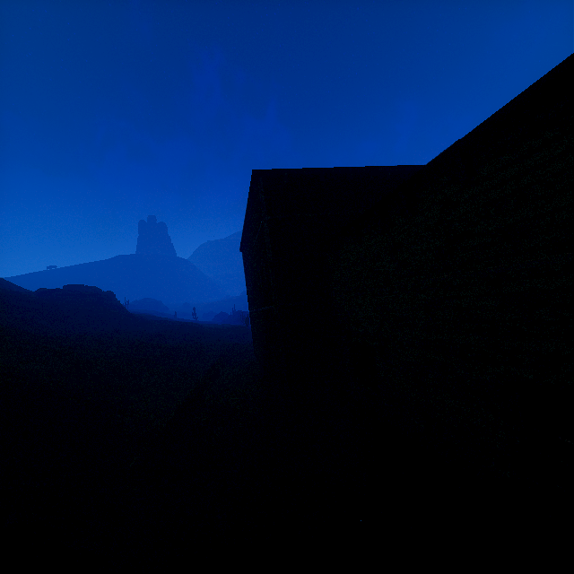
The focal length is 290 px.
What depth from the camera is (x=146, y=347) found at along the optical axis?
29875mm

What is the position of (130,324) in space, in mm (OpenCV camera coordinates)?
(-25971, 6176, 47625)

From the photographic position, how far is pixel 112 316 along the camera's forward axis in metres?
47.2

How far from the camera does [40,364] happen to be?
55.0ft

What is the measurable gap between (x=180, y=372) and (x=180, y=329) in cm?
2523

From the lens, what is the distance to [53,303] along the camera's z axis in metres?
42.2

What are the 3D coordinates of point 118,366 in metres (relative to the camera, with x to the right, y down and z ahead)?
(-12.63, 5.96, 21.55)

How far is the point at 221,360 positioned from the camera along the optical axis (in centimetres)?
2939

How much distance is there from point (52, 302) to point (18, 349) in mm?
29971

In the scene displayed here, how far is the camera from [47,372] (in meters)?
15.5

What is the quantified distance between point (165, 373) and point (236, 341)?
85.9ft

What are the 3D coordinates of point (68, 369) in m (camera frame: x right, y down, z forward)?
(-13.15, 4.94, 17.28)

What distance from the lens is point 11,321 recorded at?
99.6 feet

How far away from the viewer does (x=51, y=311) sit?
38000 mm

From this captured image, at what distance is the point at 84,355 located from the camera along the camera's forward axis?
70.1 ft
